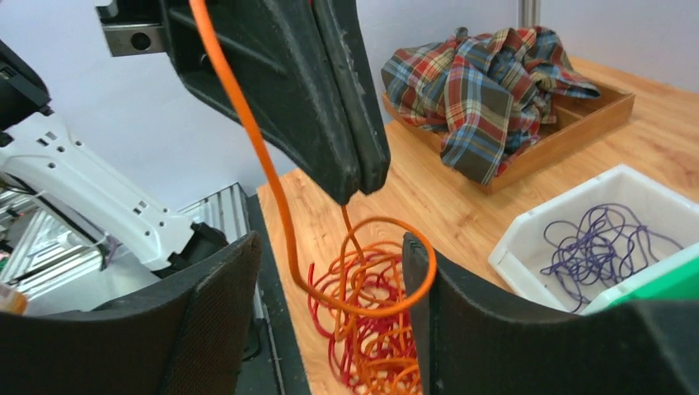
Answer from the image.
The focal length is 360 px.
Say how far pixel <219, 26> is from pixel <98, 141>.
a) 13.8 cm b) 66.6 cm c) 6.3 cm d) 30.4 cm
b
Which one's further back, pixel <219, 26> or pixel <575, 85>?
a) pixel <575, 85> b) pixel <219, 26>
a
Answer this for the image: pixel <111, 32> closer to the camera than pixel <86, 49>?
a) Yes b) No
a
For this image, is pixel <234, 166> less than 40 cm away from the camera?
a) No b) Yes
a
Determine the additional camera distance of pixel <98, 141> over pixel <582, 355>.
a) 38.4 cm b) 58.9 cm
b
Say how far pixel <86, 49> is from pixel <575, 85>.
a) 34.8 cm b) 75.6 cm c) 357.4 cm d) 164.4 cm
b
